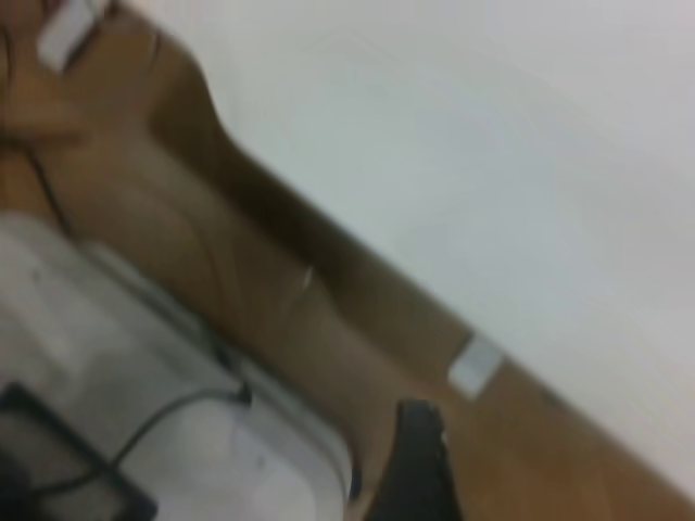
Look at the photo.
What's the distance from my viewpoint to the surface at (x=693, y=46), in centimetres? -> 35.6
Along the viewing direction, how far away is the surface at (x=333, y=458), in centimetres? -> 35.8
I want to know how far the surface at (x=262, y=132) is from the camera. Measure in centimetres. -> 37.0
What distance is there between the surface at (x=592, y=135) and the surface at (x=73, y=308), in centimetres? -> 30.0
The surface at (x=50, y=234) to the surface at (x=502, y=176), how far, in centimetres? -> 25.6
Depth estimate for the surface at (x=502, y=176), please. Measure in centimetres. -> 35.8
